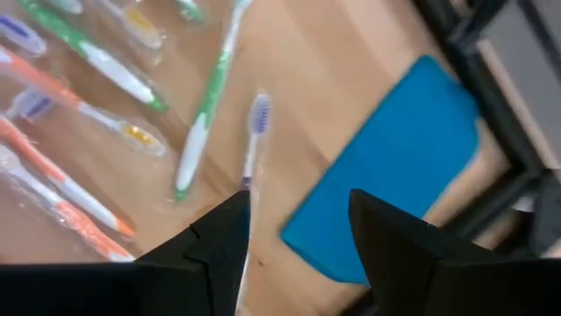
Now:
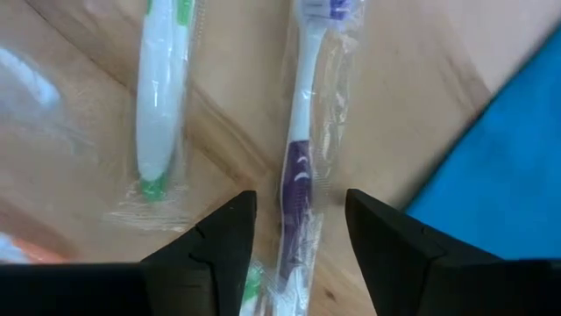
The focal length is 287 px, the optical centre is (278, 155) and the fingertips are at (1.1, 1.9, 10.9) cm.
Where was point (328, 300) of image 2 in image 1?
[259, 266]
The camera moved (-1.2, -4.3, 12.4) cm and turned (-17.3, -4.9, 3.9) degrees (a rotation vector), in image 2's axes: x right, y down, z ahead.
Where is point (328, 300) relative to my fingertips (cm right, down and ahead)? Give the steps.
Same point in image 1: (259, 266)
Lens distortion: small
With the camera's turn undone = (259, 266) rotated by (17.3, 4.9, -3.9) degrees = (288, 174)
Disparity in y = 174 - 300 = -126 px
Pixels from centre = 174 - 155 = 19 px
Depth = (focal length * move down - pixels from centre * move ahead) / disparity = (287 * (-4.3) - 19 * 12.4) / (-126) = (-1234.1 - 235.6) / (-126) = -1469.7 / (-126) = 11.7 cm
Right of the camera = (x - centre x) * depth / focal length = (328 - 278) * 11.7 / 287 = 2.0 cm
Down from the camera = (y - centre y) * depth / focal length = (300 - 155) * 11.7 / 287 = 5.9 cm
Offset = (right, down, depth) - fingertips = (2.0, 5.9, 11.7) - (1.1, 1.9, 10.9) = (0.9, 4.0, 0.8) cm
Between the fingers? no
